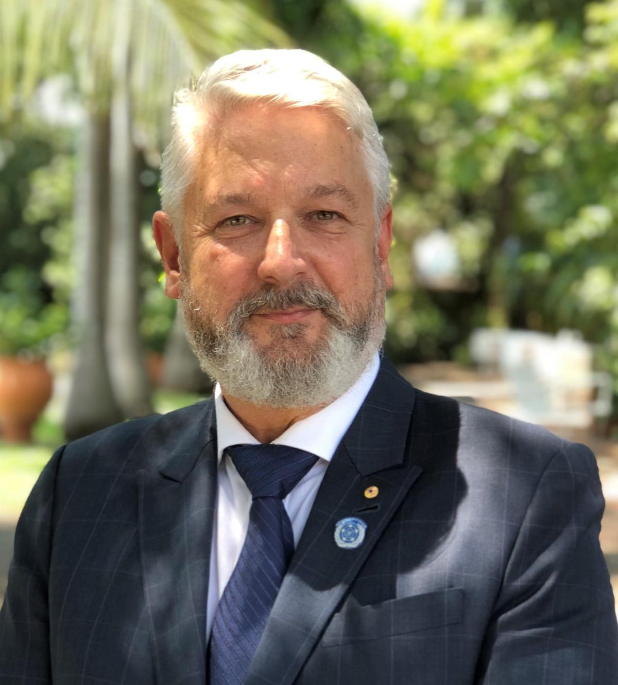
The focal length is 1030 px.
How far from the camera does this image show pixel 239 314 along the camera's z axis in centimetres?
178

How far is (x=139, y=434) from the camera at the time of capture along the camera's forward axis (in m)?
2.05

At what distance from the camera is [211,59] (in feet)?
18.7

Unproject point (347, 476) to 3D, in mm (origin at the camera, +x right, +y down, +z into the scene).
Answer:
(65, 230, 1759)

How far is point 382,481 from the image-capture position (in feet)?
5.74

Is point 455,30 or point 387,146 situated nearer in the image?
point 455,30

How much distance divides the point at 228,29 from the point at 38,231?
2453 cm

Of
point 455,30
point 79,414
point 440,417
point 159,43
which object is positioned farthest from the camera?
point 455,30

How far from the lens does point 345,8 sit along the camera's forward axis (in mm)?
13430

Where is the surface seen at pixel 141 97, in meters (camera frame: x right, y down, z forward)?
(-0.91, -1.33, 5.60)

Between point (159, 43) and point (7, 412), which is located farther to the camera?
point (7, 412)

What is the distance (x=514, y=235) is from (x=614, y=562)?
1917cm

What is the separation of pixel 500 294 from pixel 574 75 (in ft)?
45.7

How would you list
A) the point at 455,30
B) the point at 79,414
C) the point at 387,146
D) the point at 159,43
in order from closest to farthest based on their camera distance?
the point at 159,43 < the point at 79,414 < the point at 455,30 < the point at 387,146

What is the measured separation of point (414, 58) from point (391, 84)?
5.60 ft

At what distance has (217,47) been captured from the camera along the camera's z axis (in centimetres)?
580

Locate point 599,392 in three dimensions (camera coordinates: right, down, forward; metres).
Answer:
(3.78, 0.65, 13.41)

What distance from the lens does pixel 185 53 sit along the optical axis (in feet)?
18.5

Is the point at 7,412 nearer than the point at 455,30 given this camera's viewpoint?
Yes

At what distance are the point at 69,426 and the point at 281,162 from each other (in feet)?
32.0

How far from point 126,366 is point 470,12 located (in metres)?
11.8

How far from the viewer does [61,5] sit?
5766 mm

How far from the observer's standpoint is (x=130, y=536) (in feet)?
6.08
